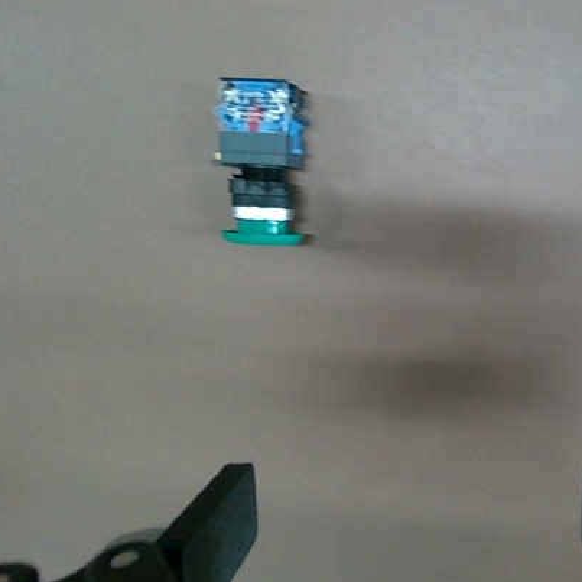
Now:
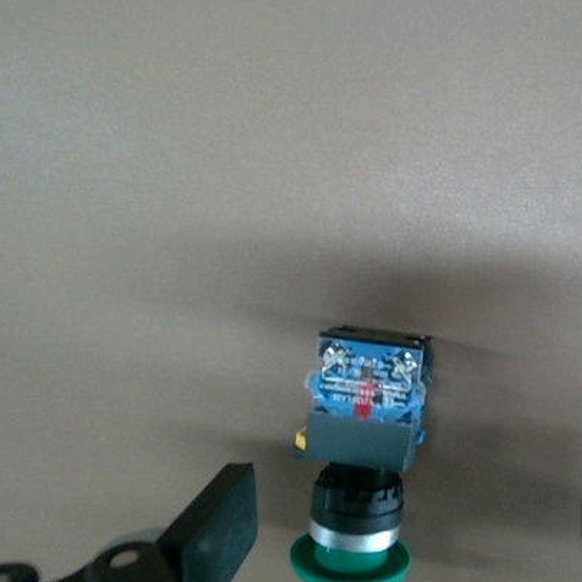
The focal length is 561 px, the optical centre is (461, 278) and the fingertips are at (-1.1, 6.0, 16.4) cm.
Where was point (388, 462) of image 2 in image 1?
[274, 159]
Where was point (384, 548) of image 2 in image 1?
[280, 218]
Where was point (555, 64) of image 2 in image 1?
out of view
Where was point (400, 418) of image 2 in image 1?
[279, 129]
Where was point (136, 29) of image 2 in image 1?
out of view
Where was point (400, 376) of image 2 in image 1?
[275, 102]
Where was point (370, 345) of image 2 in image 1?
[253, 83]
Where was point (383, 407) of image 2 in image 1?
[267, 123]
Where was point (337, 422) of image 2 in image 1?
[238, 135]
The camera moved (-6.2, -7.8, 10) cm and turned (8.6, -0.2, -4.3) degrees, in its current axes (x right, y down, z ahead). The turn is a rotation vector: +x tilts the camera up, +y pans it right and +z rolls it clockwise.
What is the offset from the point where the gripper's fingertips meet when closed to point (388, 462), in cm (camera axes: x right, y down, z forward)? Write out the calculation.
Same point in image 1: (274, 159)
Lens distortion: small
With the camera's turn undone = (274, 159) rotated by (-8.6, 0.2, 4.3) degrees = (286, 232)
Parallax in y = 232 - 462 = -230 px
Pixels from centre = 232 - 278 = -46 px
Depth = (focal length * move down - pixels from centre * move ahead) / parallax = (561 * (-7.8) - (-46) * 10) / (-230) = (-4375.8 - (-460)) / (-230) = -3915.8 / (-230) = 17.0 cm
Right of the camera = (x - centre x) * depth / focal length = (388 - 461) * 17.0 / 561 = -2.2 cm
Down from the camera = (y - centre y) * depth / focal length = (462 - 278) * 17.0 / 561 = 5.6 cm
From the fingertips = (right, down, depth) - fingertips = (-2.2, 5.6, 17.0) - (-1.1, 6.0, 16.4) = (-1.1, -0.4, 0.6) cm
Between the fingers? maybe
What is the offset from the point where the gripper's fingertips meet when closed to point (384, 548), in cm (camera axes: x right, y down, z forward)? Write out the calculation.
Same point in image 1: (280, 218)
Lens distortion: small
With the camera's turn undone = (280, 218) rotated by (-8.6, 0.2, 4.3) degrees = (285, 289)
Parallax in y = 289 - 548 = -259 px
Pixels from centre = 289 - 278 = 11 px
Depth = (focal length * move down - pixels from centre * move ahead) / parallax = (561 * (-7.8) - 11 * 10) / (-259) = (-4375.8 - 110) / (-259) = -4485.8 / (-259) = 17.3 cm
Right of the camera = (x - centre x) * depth / focal length = (384 - 461) * 17.3 / 561 = -2.4 cm
Down from the camera = (y - centre y) * depth / focal length = (548 - 278) * 17.3 / 561 = 8.3 cm
From the fingertips = (right, down, depth) - fingertips = (-2.4, 8.3, 17.3) - (-1.1, 6.0, 16.4) = (-1.3, 2.3, 0.9) cm
Between the fingers? no
